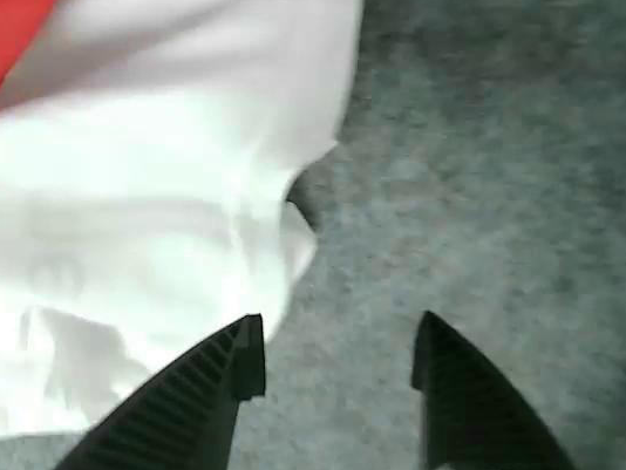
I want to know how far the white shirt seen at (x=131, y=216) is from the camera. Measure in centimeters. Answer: 14.5 cm
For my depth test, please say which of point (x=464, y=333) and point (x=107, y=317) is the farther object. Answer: Point (x=464, y=333)
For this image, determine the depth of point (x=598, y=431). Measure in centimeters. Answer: 23.1 cm
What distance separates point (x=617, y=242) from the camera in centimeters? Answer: 20.3 cm
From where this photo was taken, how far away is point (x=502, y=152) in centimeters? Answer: 19.2 cm
